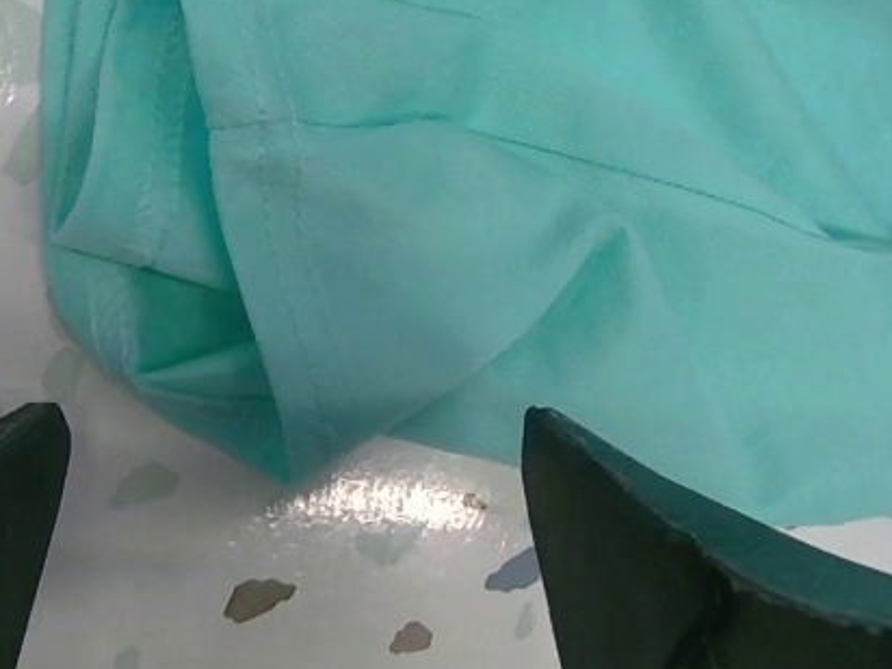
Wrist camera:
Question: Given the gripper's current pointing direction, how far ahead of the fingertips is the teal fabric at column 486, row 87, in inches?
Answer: Roughly 2.6in.

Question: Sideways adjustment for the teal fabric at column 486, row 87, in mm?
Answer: Right: 39mm.

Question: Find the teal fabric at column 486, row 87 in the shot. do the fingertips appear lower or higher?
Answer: Lower.

